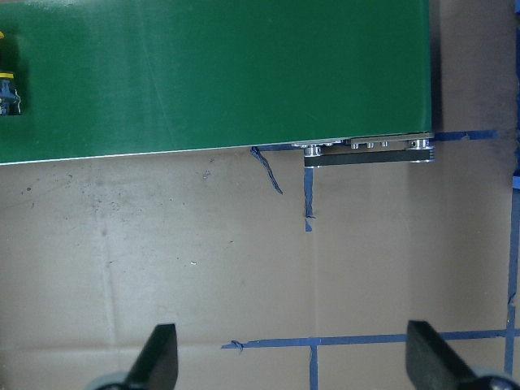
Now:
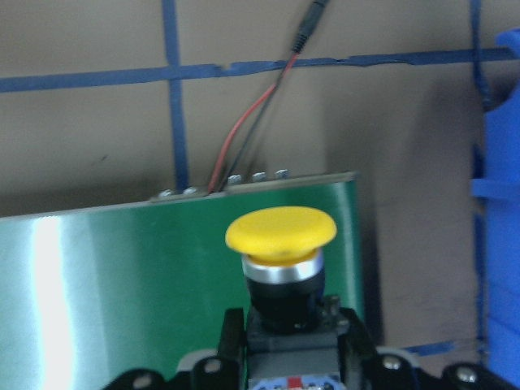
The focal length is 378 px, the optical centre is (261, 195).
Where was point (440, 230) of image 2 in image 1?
[490, 40]
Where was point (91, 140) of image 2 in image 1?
out of view
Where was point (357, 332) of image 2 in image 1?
on the gripper
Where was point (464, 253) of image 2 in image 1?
[508, 60]
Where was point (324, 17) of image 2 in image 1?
out of view
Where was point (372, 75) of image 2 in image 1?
out of view
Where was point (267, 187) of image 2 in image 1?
out of view
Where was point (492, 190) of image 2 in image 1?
out of view
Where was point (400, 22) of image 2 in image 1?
out of view
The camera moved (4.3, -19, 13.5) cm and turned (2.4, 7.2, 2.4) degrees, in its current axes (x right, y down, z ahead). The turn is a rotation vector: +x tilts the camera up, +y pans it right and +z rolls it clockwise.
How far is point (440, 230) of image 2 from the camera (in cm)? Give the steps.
Same point in image 1: (490, 40)
Lens distortion: small
Corrected for the turn = (490, 40) rotated by (-2.4, -7.2, -2.4) degrees = (421, 59)
Shift in y = 59 - 230 = -171 px
Pixels from centre = 59 - 195 = -136 px
Depth = (focal length * move down - pixels from centre * move ahead) / shift = (378 * (-19) - (-136) * 13.5) / (-171) = (-7182 - (-1836)) / (-171) = -5346 / (-171) = 31.3 cm
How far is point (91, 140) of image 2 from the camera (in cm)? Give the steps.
Same point in image 1: out of view, so can't triangulate
Depth by eye ≈ 27.7 cm
